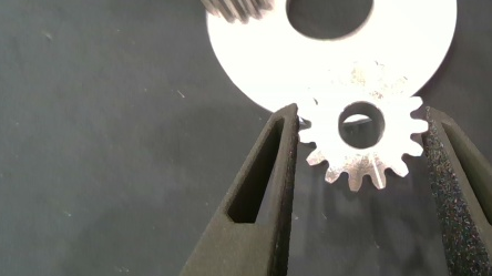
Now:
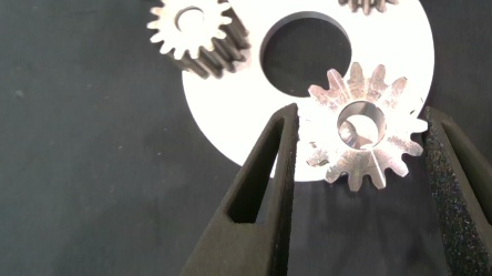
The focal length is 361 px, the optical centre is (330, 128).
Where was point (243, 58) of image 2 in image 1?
[269, 6]
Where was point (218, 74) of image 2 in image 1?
[245, 20]
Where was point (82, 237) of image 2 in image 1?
[104, 174]
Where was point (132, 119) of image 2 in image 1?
[157, 63]
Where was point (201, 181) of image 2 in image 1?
[223, 124]
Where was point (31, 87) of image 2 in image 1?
[60, 30]
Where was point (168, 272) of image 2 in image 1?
[188, 209]
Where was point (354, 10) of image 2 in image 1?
out of view
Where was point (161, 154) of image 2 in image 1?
[184, 97]
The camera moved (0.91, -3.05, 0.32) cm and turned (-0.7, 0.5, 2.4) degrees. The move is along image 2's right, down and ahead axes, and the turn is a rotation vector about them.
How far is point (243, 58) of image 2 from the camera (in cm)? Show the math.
Same point in image 1: (269, 6)
Lens distortion: small
Corrected for the turn = (269, 6) rotated by (0.7, -0.5, -2.4) degrees = (260, 4)
Shift in y = 4 - 58 = -54 px
Pixels from centre = 4 - 128 = -124 px
Depth = (focal length × move down - pixels from centre × move ahead) / shift = (361 × (-3.05) - (-124) × 0.32) / (-54) = (-1101.05 - (-39.68)) / (-54) = -1061.37 / (-54) = 19.7 cm
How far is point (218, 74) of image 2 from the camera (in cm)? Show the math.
Same point in image 1: (245, 20)
Lens distortion: small
Corrected for the turn = (245, 20) rotated by (0.7, -0.5, -2.4) degrees = (237, 19)
Shift in y = 19 - 74 = -55 px
Pixels from centre = 19 - 128 = -109 px
Depth = (focal length × move down - pixels from centre × move ahead) / shift = (361 × (-3.05) - (-109) × 0.32) / (-55) = (-1101.05 - (-34.88)) / (-55) = -1066.17 / (-55) = 19.4 cm
